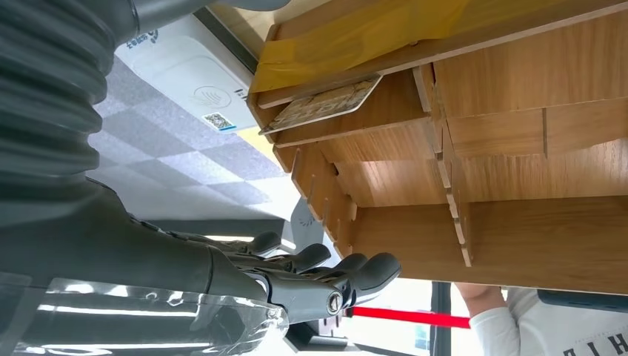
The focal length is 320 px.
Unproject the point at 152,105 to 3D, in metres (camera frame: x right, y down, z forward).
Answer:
(-0.849, -0.406, 1.684)

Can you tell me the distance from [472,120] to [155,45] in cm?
19.9

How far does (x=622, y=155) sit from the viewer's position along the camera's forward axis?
17.4cm

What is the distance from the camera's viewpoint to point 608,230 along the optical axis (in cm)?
18.7

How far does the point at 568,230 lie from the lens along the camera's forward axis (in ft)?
0.645

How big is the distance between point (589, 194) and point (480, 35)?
0.485 feet

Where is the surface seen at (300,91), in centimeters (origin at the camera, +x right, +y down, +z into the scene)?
(-0.7, -4.8, 16.8)

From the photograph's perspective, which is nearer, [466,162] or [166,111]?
[466,162]

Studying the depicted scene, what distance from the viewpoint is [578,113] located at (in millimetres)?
156

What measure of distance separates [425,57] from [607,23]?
6.5 cm

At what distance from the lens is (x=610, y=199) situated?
0.633 feet

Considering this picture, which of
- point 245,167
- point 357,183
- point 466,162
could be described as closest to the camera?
point 466,162

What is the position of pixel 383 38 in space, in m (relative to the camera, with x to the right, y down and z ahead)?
(0.033, -0.067, 0.148)

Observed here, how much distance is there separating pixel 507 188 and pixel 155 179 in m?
2.918

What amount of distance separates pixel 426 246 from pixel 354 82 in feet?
0.469

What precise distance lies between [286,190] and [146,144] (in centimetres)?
102.9

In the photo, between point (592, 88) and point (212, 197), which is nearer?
point (592, 88)

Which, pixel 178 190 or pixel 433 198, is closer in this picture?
pixel 433 198

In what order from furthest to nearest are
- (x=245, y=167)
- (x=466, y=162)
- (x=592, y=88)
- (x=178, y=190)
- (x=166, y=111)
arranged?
(x=178, y=190)
(x=245, y=167)
(x=166, y=111)
(x=466, y=162)
(x=592, y=88)

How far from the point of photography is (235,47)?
0.705 ft

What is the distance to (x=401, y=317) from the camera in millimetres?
1437

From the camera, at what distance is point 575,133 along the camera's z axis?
0.164 metres

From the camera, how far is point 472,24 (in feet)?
0.414
